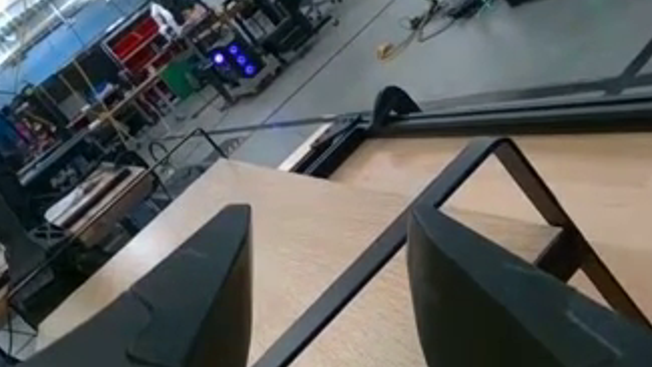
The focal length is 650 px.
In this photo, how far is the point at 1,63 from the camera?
4.06m

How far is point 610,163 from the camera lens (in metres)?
0.45

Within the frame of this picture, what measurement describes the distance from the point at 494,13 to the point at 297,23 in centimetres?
145.3

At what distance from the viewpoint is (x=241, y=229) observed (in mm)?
95

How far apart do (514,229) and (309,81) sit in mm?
4123

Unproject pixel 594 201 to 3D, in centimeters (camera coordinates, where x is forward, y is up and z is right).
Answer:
(43.0, -1.0, 17.0)

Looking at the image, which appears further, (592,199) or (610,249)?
(592,199)

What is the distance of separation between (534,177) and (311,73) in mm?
4264

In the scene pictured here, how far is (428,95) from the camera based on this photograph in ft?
11.37

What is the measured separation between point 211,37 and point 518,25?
2.11m

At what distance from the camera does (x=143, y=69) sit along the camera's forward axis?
443.1 cm

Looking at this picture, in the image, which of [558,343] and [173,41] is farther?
[173,41]

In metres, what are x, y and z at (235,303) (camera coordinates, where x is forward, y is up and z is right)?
(0.084, -0.015, -0.012)

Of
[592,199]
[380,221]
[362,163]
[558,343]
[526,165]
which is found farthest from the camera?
[362,163]

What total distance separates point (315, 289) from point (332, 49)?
4.37m

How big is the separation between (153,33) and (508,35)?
236.7 cm

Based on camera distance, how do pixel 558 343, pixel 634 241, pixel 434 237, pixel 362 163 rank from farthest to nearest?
pixel 362 163, pixel 634 241, pixel 434 237, pixel 558 343

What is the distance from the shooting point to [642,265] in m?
0.36

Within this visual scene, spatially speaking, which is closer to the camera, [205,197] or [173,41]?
[205,197]

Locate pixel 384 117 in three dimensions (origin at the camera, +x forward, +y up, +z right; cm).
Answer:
(78.2, 8.0, 6.8)

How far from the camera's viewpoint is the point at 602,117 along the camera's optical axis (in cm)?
48.0

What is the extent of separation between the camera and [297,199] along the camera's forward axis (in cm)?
33.7

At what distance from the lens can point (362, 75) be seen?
4172mm
